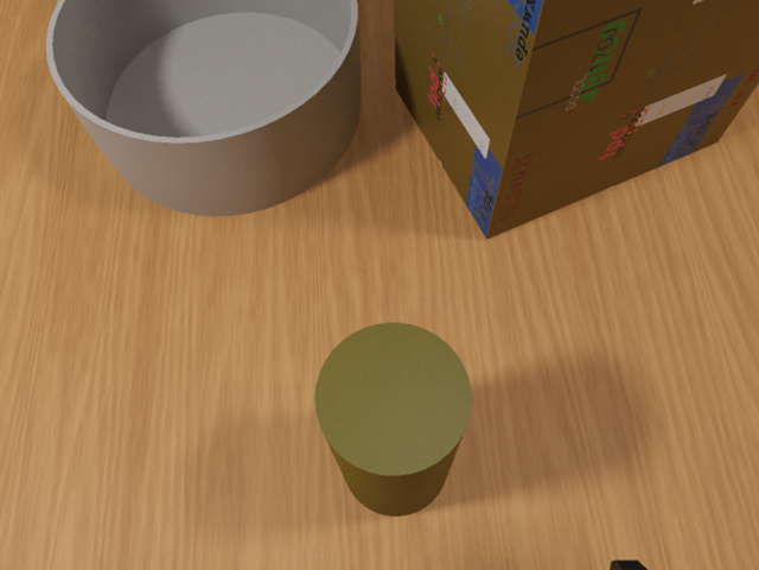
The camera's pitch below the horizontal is 64 degrees.
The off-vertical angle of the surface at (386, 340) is 90 degrees.
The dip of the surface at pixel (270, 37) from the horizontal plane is 0 degrees.
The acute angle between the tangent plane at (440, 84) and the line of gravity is 0 degrees.
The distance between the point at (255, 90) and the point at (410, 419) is 190 millimeters.
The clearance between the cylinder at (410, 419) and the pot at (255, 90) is 91 millimeters.
